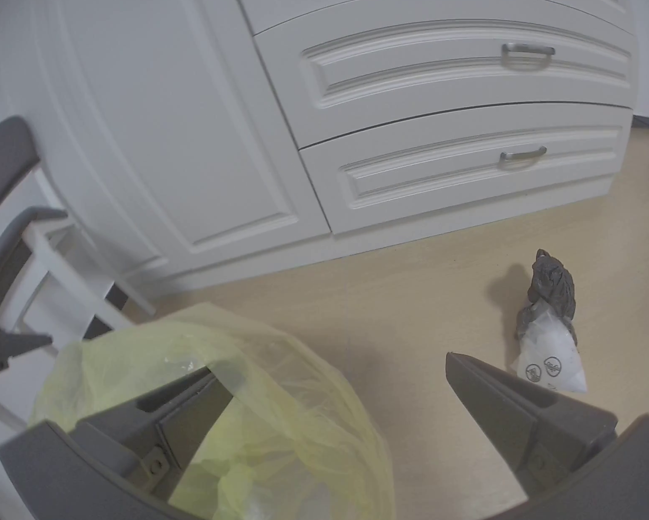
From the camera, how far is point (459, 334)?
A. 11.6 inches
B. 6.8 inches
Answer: A
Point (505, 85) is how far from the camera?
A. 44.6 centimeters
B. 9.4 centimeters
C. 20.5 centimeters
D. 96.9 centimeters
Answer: C
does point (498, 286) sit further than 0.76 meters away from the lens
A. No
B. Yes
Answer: A
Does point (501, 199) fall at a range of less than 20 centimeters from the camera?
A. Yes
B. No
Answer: B
